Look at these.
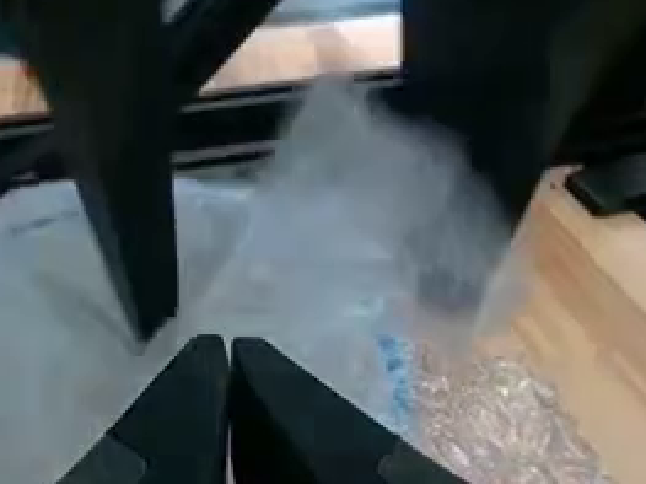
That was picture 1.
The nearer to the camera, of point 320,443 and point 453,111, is point 320,443.
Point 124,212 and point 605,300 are 9 inches apart.
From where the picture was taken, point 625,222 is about 13 inches away.
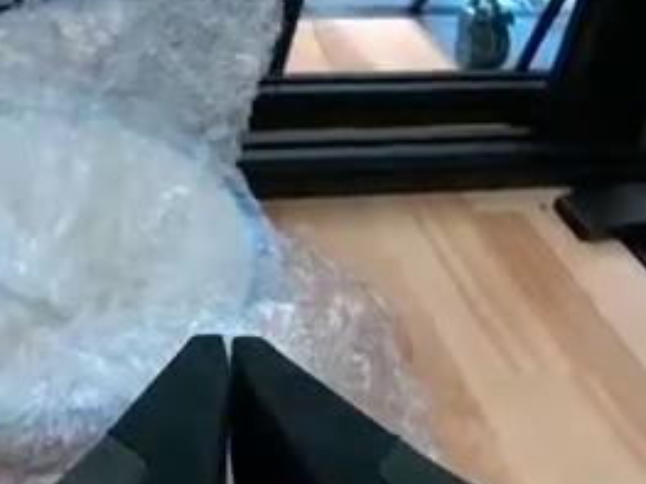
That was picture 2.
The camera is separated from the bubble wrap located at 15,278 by 5 inches.
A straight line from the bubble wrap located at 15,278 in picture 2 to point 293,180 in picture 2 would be 9 inches long.
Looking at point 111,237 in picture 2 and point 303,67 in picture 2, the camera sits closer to point 111,237 in picture 2.
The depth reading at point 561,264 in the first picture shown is 13 inches.
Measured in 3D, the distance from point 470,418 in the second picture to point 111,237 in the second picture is 6 inches.
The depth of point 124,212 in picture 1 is 5 inches.
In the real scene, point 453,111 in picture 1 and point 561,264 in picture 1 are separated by 7 inches, point to point.
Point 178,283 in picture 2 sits 5 inches from the camera.
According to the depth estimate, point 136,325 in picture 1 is 5 inches from the camera.
